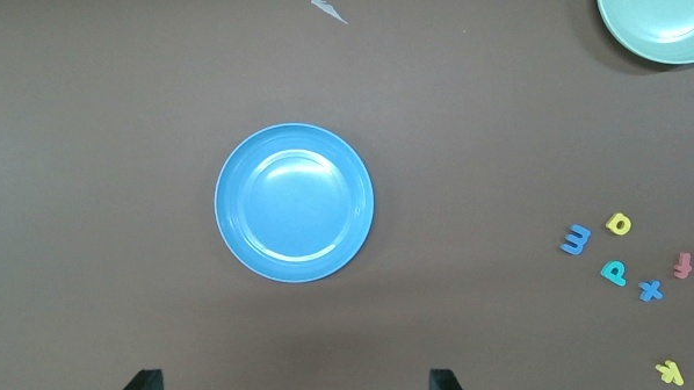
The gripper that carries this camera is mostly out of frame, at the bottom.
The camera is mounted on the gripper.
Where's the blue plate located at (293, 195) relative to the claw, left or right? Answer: Left.
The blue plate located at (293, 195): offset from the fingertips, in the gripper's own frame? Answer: Left by 3.3 cm, then up by 4.4 cm, then forward by 41.6 cm.
